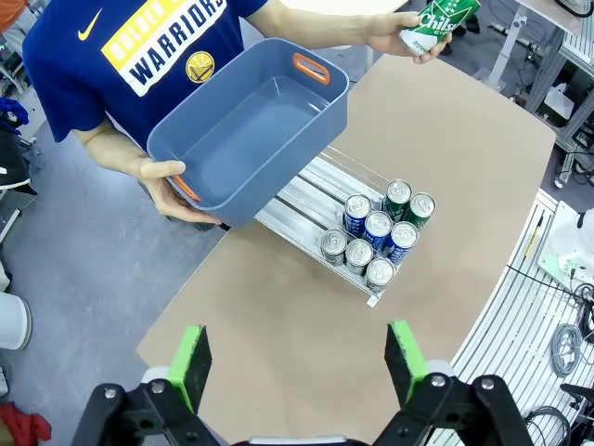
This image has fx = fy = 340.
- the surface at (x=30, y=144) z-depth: 2.03 metres
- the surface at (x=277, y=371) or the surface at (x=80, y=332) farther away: the surface at (x=80, y=332)
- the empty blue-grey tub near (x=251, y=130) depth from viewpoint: 0.59 metres
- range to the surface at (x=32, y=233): 1.95 metres
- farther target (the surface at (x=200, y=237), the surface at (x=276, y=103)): the surface at (x=200, y=237)
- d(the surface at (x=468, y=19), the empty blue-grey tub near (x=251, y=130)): 2.51 metres
